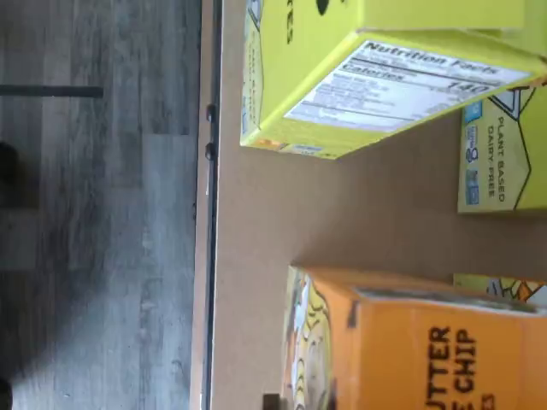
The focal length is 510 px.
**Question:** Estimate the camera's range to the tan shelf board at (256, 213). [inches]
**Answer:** around 9.8 in

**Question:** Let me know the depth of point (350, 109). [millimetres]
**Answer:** around 163 mm

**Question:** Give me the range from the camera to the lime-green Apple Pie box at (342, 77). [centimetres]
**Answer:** around 13.4 cm

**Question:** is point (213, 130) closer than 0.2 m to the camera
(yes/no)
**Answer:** no

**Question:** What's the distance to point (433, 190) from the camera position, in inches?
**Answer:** around 10.4 in

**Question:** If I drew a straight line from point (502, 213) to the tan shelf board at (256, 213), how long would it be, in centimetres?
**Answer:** around 11.6 cm

